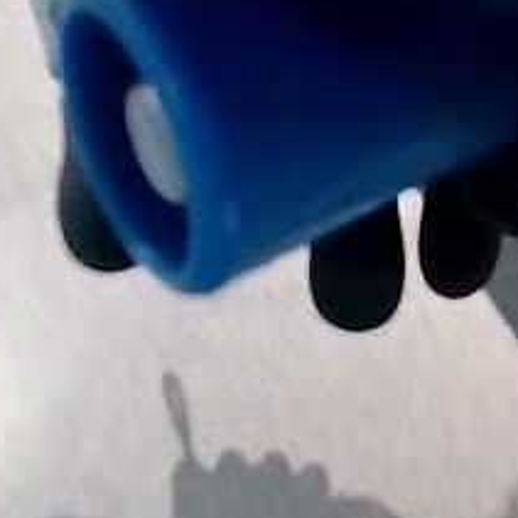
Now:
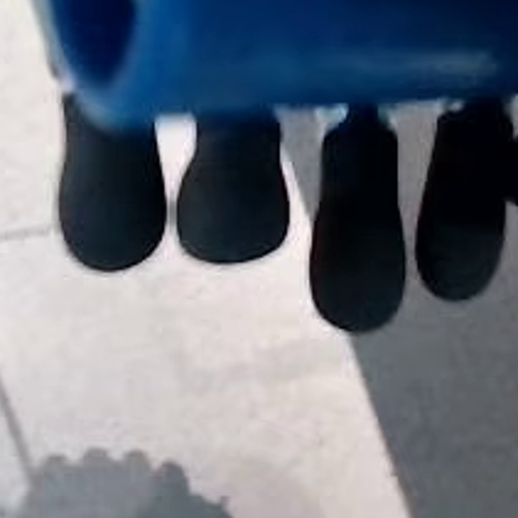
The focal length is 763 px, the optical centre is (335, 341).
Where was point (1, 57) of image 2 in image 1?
out of view
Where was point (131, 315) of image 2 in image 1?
hidden
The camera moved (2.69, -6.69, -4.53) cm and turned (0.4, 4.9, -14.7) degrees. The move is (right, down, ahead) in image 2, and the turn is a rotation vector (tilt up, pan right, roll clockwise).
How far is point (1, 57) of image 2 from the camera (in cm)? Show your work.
Match in image 1: out of view, so can't triangulate
Depth ≈ 49.5 cm
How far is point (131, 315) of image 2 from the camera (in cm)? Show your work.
Match in image 1: hidden, so can't triangulate
Depth ≈ 48.2 cm
